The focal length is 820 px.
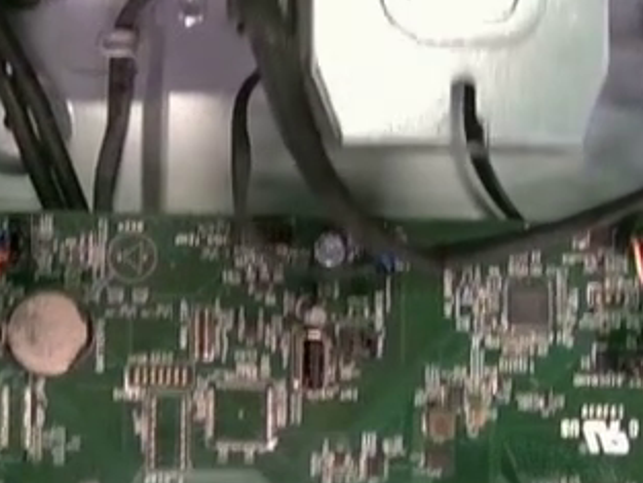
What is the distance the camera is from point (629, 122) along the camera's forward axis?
0.239 meters

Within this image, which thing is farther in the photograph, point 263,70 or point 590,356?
point 590,356

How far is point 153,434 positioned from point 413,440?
67 millimetres

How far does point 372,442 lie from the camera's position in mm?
215

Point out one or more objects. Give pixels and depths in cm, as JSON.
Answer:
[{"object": "green motherboard", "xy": [241, 403], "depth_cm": 21.0}]

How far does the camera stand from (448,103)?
5.23 inches

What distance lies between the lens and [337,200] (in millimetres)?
152

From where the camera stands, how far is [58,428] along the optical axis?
202mm

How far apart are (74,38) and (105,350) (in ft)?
0.285

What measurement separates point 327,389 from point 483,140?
0.322 feet

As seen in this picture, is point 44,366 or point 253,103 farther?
point 253,103

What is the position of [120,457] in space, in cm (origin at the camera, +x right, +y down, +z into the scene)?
(-5.1, 5.5, 20.5)

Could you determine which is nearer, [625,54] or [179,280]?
[179,280]

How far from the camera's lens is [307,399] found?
0.697 ft

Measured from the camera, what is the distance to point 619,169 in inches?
9.40

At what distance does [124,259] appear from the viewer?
8.07 inches

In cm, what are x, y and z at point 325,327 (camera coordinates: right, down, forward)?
(0.1, 2.2, 21.1)
